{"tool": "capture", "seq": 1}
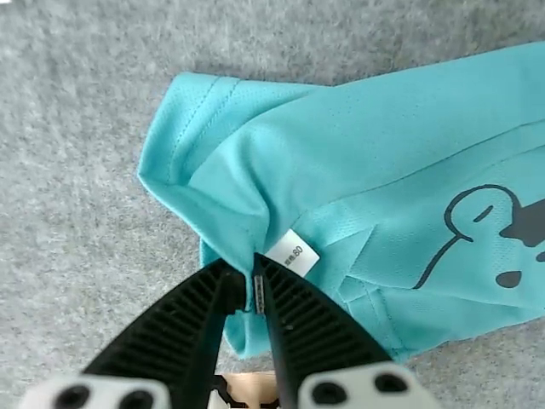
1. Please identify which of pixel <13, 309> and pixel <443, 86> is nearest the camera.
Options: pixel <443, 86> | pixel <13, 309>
pixel <443, 86>
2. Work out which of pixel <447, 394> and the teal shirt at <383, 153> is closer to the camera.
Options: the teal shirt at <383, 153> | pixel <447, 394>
the teal shirt at <383, 153>
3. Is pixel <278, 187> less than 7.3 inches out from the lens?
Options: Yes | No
Yes
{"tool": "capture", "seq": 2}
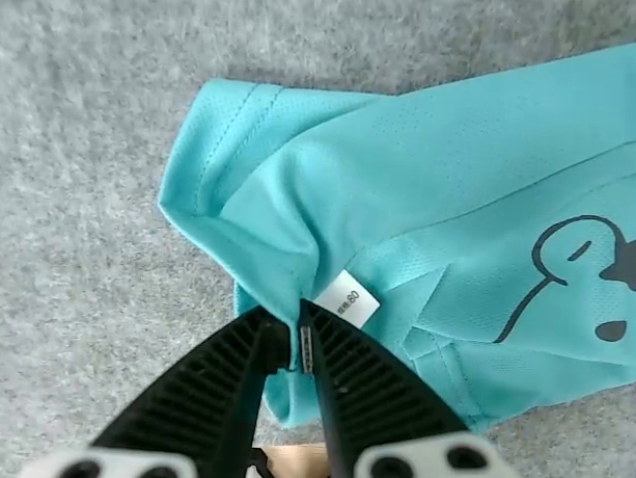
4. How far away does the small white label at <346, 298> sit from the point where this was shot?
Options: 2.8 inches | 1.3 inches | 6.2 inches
6.2 inches
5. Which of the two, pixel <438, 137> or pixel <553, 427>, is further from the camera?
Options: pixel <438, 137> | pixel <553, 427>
pixel <553, 427>
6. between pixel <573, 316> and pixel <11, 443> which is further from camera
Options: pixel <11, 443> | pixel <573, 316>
pixel <11, 443>
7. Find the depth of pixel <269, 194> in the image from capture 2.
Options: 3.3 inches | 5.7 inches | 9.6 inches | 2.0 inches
5.7 inches
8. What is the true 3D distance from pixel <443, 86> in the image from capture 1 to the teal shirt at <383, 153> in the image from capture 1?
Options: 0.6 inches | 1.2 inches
1.2 inches
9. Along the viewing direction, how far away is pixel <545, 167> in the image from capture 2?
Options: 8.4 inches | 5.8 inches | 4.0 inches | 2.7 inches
5.8 inches
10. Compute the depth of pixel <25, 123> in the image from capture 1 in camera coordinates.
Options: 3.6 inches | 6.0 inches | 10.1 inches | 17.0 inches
6.0 inches
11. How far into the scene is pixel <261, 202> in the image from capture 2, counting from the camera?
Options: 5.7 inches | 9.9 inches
5.7 inches
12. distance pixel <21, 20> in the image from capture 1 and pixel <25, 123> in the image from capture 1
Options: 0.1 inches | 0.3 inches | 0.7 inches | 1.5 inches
1.5 inches
